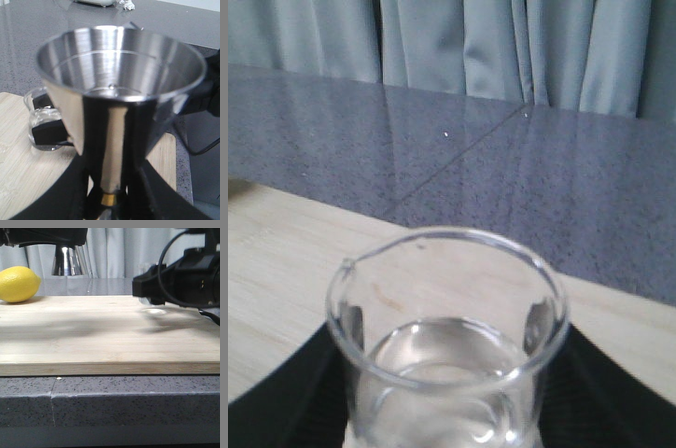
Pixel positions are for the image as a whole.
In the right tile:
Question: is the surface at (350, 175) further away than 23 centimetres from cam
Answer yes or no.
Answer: Yes

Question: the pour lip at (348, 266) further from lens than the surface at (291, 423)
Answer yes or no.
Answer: Yes

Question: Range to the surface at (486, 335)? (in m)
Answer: 0.124

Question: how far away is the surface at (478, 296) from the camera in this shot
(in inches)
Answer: 4.7

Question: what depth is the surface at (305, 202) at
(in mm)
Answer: 276

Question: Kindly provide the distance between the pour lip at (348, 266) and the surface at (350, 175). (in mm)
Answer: 267

